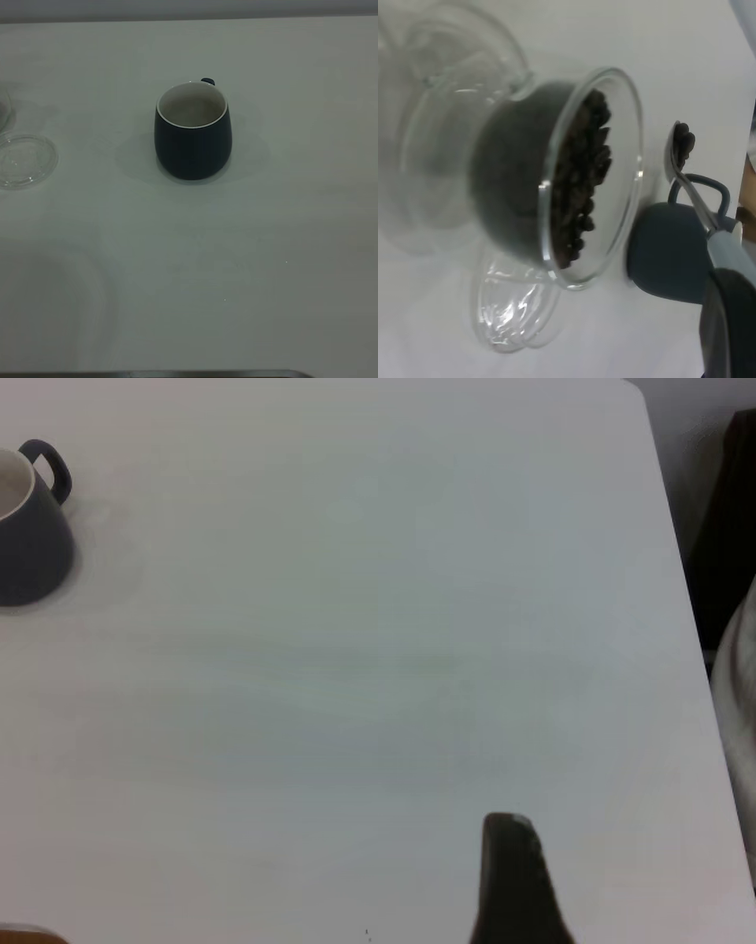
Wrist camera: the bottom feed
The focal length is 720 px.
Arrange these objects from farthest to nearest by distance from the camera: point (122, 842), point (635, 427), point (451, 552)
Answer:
point (635, 427) > point (451, 552) > point (122, 842)

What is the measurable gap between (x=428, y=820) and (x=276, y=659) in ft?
0.515

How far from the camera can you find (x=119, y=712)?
1.625ft

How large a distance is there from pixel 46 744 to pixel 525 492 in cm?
41.2

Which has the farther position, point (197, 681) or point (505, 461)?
point (505, 461)

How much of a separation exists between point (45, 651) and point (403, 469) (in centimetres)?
31.5

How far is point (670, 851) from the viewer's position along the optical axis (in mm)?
459

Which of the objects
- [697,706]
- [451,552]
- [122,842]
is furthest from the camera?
[451,552]

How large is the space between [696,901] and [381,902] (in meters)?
0.193

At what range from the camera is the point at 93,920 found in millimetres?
430

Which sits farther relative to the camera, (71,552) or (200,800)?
(71,552)

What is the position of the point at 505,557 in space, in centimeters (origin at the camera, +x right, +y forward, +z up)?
(10.5, 56.4, 8.6)

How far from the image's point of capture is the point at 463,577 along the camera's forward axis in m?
0.554

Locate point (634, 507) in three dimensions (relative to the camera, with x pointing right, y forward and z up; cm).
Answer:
(21.5, 59.2, 13.0)

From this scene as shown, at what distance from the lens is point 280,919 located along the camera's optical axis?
433 mm

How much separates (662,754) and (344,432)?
0.369 metres

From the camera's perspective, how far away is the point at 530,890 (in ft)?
0.323

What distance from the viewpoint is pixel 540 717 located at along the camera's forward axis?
19.70 inches

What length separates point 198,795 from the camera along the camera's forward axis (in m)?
0.469

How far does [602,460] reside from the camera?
0.617m

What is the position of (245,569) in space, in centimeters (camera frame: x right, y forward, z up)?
(-9.7, 55.3, 7.5)

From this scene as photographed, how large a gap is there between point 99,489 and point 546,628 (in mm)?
373

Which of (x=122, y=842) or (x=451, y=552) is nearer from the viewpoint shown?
(x=122, y=842)
